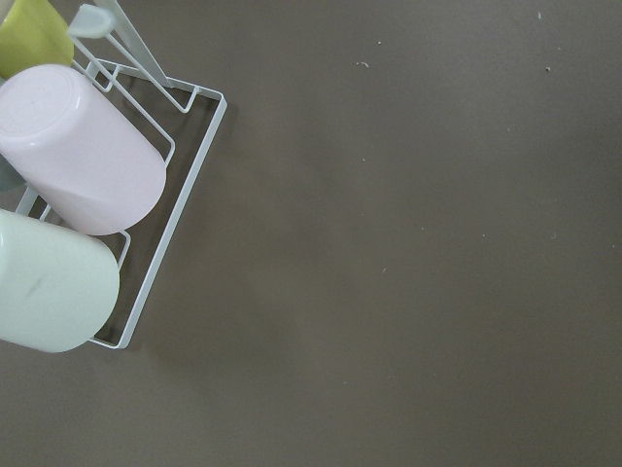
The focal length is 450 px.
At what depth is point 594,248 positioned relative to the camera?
35.7 centimetres

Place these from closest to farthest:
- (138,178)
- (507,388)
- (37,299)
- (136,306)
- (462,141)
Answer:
1. (37,299)
2. (138,178)
3. (507,388)
4. (136,306)
5. (462,141)

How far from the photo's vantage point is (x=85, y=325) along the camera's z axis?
0.883ft

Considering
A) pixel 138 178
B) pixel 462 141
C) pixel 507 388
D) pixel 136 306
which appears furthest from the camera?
pixel 462 141

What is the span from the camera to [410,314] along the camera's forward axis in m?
0.35

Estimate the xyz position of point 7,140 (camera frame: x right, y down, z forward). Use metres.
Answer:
(-0.152, -0.048, 0.225)

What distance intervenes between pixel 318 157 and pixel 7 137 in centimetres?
22.9

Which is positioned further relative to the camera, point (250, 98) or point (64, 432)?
point (250, 98)

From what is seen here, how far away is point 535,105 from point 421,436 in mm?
288

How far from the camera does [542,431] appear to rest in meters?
0.33

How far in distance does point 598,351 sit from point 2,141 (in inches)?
16.13

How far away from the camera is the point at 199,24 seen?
42.9 cm

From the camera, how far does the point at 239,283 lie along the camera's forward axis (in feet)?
1.21

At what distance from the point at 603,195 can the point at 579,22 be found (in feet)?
0.54

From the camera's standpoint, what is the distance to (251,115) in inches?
15.86

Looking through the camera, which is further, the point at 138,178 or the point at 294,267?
the point at 294,267

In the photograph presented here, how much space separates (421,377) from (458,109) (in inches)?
8.94

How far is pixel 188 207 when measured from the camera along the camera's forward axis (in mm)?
386

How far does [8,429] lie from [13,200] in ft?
0.62

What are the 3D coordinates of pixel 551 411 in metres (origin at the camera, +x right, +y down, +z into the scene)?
(0.176, 0.128, 0.331)

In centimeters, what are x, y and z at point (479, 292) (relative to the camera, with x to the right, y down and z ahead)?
(13.2, 4.4, 35.4)

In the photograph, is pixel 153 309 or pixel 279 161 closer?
pixel 153 309

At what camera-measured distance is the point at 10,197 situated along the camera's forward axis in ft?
1.30
